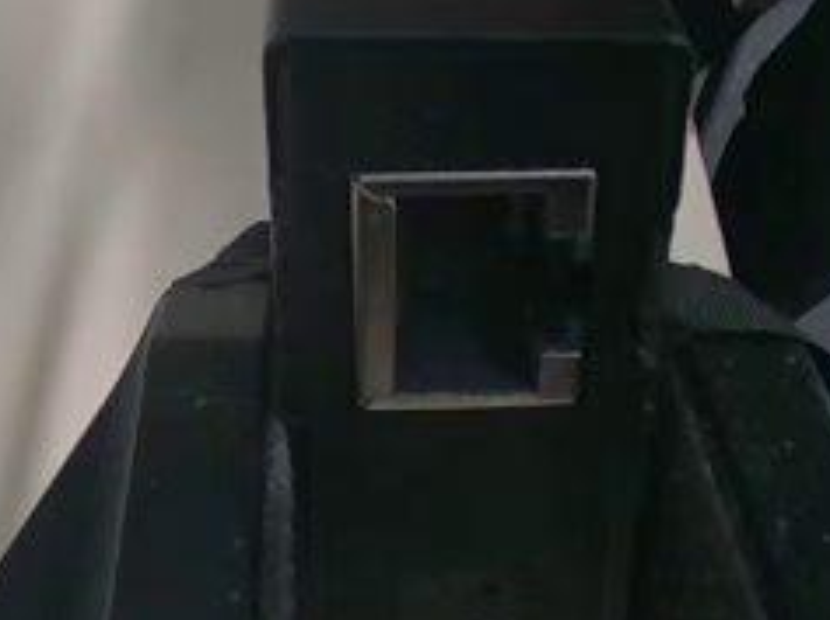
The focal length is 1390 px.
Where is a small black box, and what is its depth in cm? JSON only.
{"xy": [478, 61], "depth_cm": 6.8}
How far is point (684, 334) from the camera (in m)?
0.08
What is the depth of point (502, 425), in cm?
7.4
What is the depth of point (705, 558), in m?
0.07
